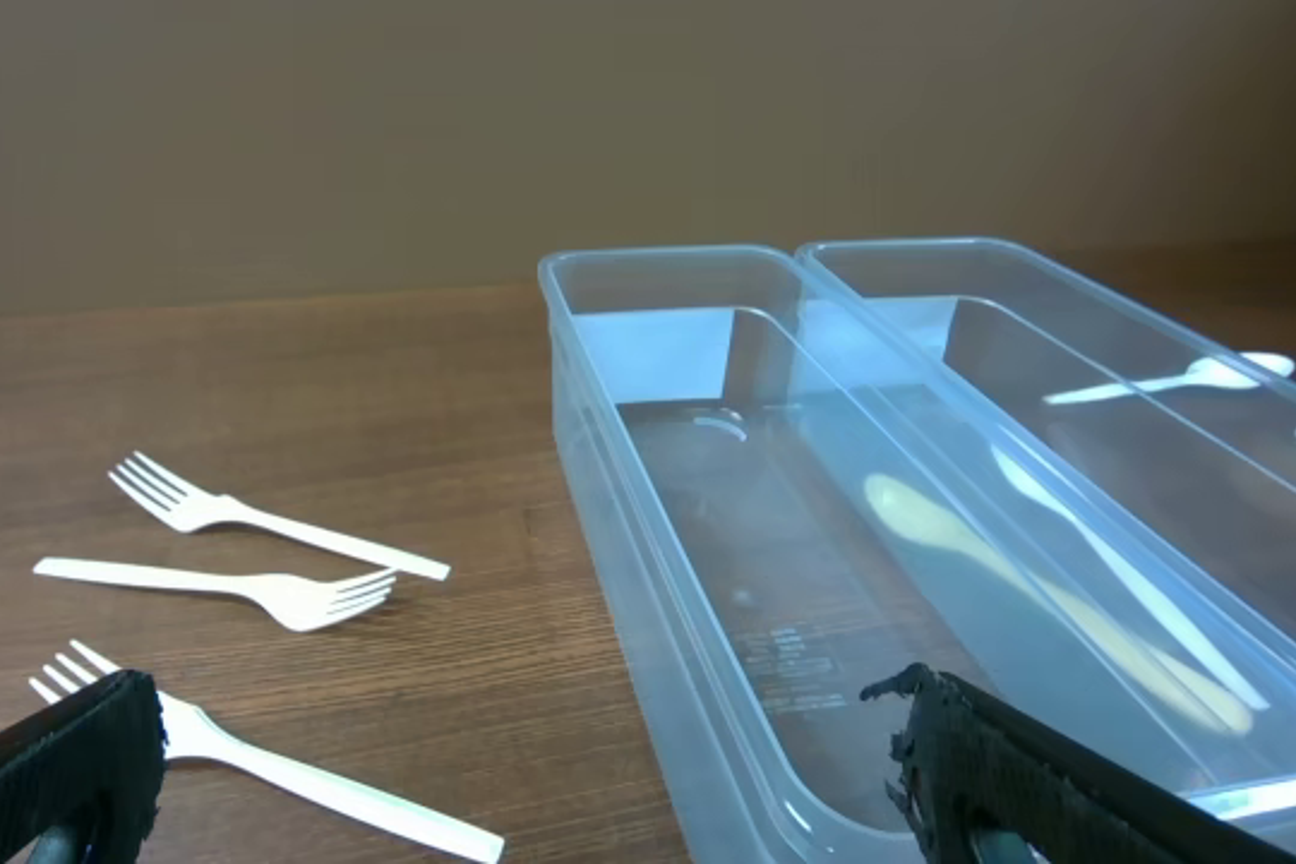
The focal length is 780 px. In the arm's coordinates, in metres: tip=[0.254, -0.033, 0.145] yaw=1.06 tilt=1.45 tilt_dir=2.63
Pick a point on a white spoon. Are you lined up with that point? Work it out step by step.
White spoon: pixel (1213, 373)
Going straight down, the gripper lands: below the image
Gap right in the image ~ 0.279 m
Gap up in the image ~ 0.220 m
Image right, in the arm's axes = (cos(yaw), sin(yaw)) = (cos(1.06), sin(1.06)) = (0.489, 0.872)
Image up, in the arm's axes = (-sin(yaw), cos(yaw)) = (-0.872, 0.489)
Move = gap right * image right + gap up * image up = 0.279 * (0.489, 0.872) + 0.220 * (-0.872, 0.489) = (-0.055, 0.351) m
New position = tip + move = (0.254, -0.033) + (-0.055, 0.351) = (0.199, 0.318) m
Length of the move = sqrt((-0.055)**2 + 0.351**2) = 0.355 m
Lined up (within 0.02 m)? 0.355 >= 0.02, so no
